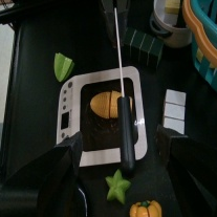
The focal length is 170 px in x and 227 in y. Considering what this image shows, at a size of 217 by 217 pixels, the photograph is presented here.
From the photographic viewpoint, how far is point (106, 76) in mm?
366

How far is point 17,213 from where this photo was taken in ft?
0.228

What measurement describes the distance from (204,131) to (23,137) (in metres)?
0.387

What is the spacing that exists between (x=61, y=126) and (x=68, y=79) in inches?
4.09

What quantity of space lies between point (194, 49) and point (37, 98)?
0.366 meters

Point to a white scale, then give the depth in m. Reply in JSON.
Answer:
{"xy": [77, 99], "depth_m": 0.355}

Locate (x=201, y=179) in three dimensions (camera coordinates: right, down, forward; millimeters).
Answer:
(49, 28, 84)

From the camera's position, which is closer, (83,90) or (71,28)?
(83,90)

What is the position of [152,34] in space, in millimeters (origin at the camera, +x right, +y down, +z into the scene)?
(111, -140, 417)

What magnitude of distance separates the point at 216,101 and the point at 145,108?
14.9cm

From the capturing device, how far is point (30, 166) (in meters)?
0.090

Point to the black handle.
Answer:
(128,131)

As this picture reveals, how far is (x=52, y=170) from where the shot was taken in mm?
86

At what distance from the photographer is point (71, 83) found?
0.373 m

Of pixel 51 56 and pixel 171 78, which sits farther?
pixel 51 56

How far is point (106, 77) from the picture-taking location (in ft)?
1.196

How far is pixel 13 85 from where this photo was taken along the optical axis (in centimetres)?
43.1

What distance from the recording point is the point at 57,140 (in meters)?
0.337

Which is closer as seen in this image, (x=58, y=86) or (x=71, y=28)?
(x=58, y=86)
